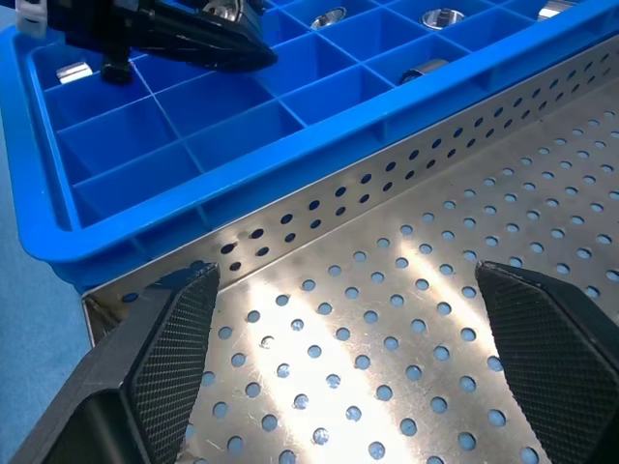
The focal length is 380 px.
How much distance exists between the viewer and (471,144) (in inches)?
9.75

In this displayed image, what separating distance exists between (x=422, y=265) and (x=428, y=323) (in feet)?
0.112

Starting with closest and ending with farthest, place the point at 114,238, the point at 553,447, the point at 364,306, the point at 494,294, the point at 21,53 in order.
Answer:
the point at 553,447 → the point at 494,294 → the point at 114,238 → the point at 364,306 → the point at 21,53

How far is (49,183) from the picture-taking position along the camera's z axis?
7.45 inches

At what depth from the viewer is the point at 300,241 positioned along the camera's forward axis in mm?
221

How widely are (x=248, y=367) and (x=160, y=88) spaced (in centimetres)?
20.7

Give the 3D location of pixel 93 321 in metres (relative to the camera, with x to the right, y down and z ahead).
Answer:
(-0.086, 0.037, 0.154)

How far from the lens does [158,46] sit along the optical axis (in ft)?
0.659

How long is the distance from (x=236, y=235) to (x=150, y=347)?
125mm

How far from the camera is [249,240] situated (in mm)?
196

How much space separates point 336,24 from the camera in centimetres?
27.3

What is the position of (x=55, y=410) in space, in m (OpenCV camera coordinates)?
(-0.036, 0.026, 0.054)

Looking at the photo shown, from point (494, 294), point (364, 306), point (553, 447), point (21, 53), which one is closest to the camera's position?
point (553, 447)

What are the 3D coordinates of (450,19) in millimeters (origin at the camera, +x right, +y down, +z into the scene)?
(113, -164, 290)

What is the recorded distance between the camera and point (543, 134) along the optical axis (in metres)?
0.261

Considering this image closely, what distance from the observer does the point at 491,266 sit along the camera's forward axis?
0.096 m

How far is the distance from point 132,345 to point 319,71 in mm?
263

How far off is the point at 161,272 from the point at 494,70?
8.58 inches

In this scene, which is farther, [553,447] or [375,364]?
[375,364]

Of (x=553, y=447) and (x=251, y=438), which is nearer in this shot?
(x=553, y=447)

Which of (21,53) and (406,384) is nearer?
(406,384)

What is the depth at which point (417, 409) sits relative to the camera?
172 mm

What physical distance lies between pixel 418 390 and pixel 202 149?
175 millimetres
